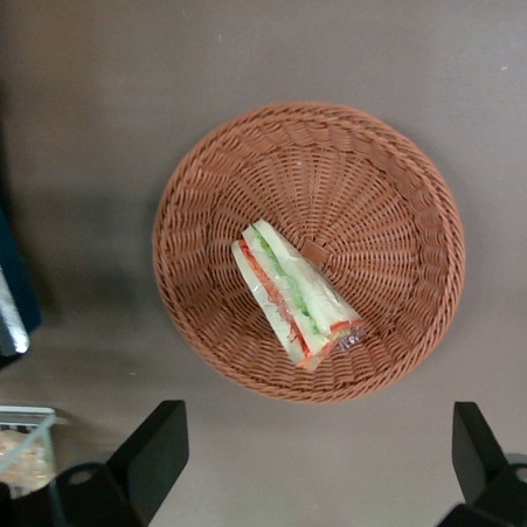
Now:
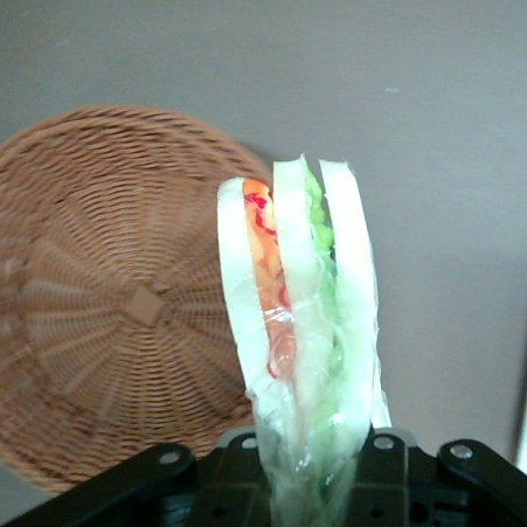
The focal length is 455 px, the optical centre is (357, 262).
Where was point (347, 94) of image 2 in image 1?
[469, 73]
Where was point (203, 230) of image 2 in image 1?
[356, 195]
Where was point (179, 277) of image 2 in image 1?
[337, 232]
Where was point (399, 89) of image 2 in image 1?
[512, 68]
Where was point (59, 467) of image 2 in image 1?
[260, 376]
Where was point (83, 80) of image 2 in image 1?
[242, 69]
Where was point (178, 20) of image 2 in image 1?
[322, 11]
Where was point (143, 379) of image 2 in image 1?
hidden
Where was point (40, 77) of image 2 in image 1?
[204, 68]
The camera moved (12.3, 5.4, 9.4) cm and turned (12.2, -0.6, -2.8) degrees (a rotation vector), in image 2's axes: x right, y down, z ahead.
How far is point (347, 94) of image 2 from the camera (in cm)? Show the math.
In image 1: (469, 73)
Lens distortion: small
Without the rotation = (469, 73) rotated by (-12.2, 0.6, 2.8) degrees = (473, 184)
Shift in x = 473 - 347 = 126 px
Pixels from centre = 473 - 357 = 116 px
Depth = (focal length · move right - pixels from centre · move ahead) / shift = (455 · 12.3 - 116 · 9.4) / 126 = (5596.5 - 1090.4) / 126 = 4506.1 / 126 = 35.8 cm
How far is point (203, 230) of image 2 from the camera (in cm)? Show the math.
In image 1: (356, 195)
Lens distortion: small
Without the rotation = (356, 195) rotated by (-12.2, 0.6, 2.8) degrees = (362, 293)
Shift in x = 362 - 203 = 159 px
Pixels from centre = 362 - 357 = 5 px
Depth = (focal length · move right - pixels from centre · move ahead) / shift = (455 · 12.3 - 5 · 9.4) / 159 = (5596.5 - 47) / 159 = 5549.5 / 159 = 34.9 cm
